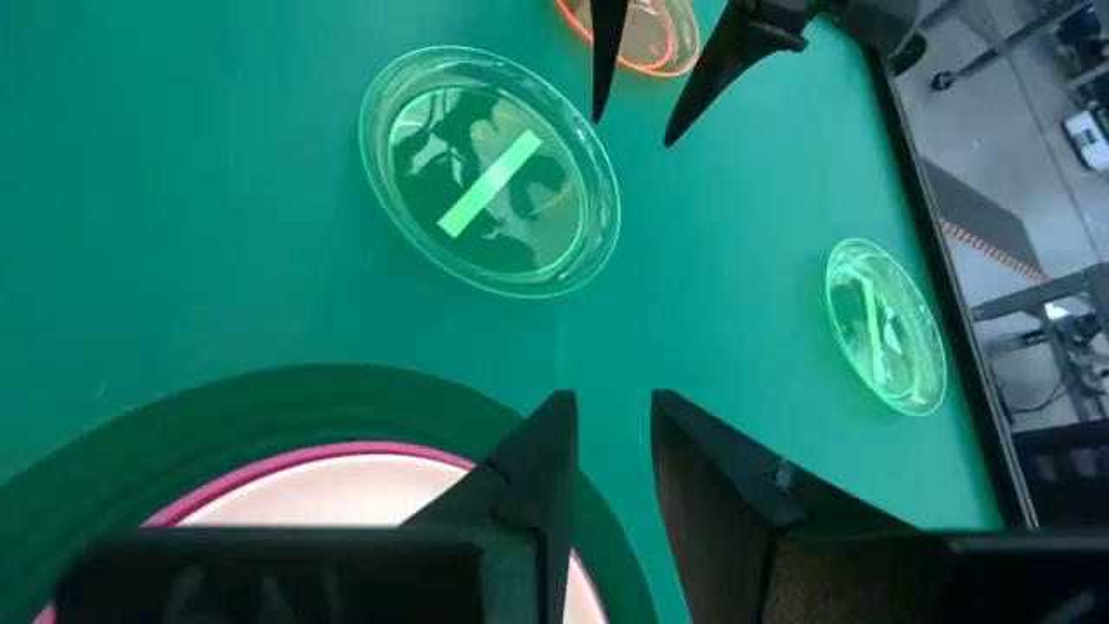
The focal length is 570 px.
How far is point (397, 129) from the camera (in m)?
0.29
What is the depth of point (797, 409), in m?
0.38
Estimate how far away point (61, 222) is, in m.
0.20
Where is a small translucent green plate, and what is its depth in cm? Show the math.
Location: (884, 321)
Opposite edges: (842, 243), (927, 412)
Size in pixels = √((927 - 842)² + (412 - 243)²) = 189 px
Real size ≈ 15.7 cm
Depth = focal length × real size / size in pixels = 570 × 15.7 / 189 = 47.3 cm
